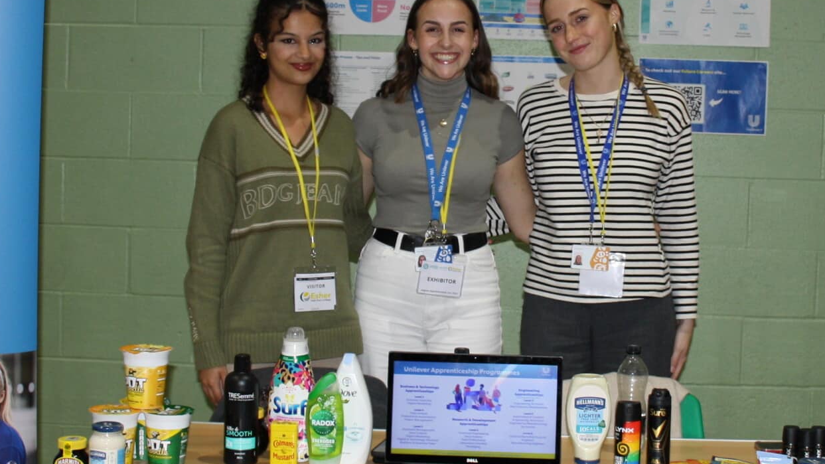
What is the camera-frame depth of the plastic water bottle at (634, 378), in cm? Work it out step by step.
Opposite edges: (635, 344), (629, 401)
Real span across the line of sight ≈ 12.2 cm
Span in pixels = sqrt((635 - 629)^2 + (401 - 344)^2) = 57 px
Focal length ≈ 1090 px
Distance = focal length * real span / span in pixels = 1090 * 12.2 / 57 = 233.3 cm
